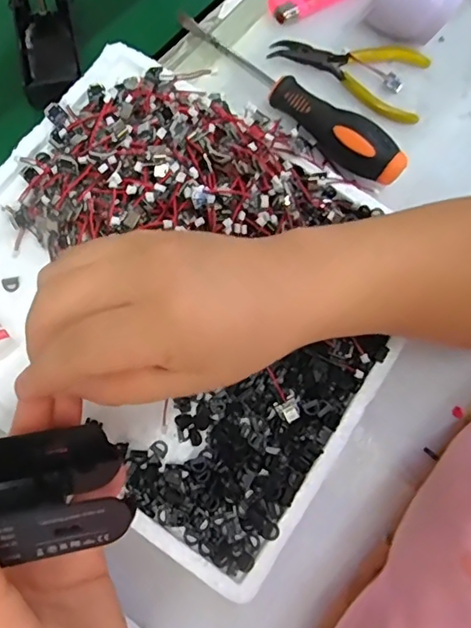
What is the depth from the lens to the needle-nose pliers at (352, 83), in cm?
38.0
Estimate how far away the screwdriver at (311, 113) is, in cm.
36.6
